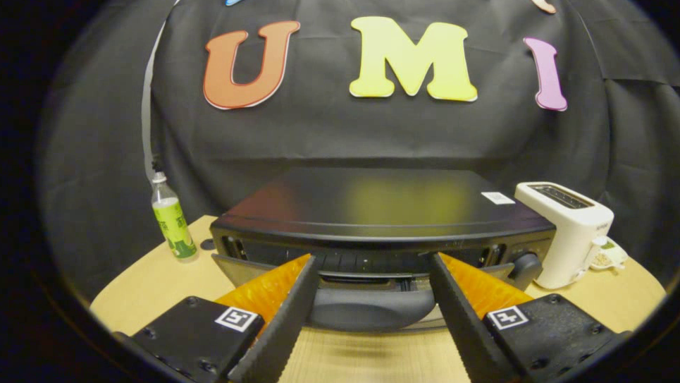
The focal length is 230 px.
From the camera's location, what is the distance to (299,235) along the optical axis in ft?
0.574

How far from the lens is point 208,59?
0.521m

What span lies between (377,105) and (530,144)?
0.485m

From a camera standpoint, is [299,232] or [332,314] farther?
[299,232]

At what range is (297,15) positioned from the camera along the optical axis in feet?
1.599

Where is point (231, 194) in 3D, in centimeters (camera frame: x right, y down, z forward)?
(-31.4, 1.3, 61.4)

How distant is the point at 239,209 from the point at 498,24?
0.909 metres

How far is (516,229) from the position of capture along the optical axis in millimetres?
150

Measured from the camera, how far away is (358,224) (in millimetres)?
187

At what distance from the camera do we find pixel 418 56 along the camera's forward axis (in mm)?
493

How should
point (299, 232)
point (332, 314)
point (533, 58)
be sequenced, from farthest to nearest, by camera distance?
1. point (533, 58)
2. point (299, 232)
3. point (332, 314)

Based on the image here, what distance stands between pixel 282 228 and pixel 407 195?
0.141 metres

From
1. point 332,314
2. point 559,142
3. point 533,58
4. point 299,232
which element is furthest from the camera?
point 559,142

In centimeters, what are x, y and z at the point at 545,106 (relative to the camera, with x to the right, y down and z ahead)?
(62.2, -29.6, 44.7)

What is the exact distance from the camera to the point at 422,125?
20.73 inches

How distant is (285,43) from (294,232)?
24.41 inches

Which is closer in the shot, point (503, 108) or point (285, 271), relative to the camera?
point (285, 271)

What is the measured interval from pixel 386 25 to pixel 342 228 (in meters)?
0.659

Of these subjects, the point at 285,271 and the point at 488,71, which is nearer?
the point at 285,271

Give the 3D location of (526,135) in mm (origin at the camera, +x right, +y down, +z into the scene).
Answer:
(539, -184, 494)

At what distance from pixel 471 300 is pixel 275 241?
149mm

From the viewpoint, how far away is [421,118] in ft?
1.719

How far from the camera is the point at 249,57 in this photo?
52.2cm
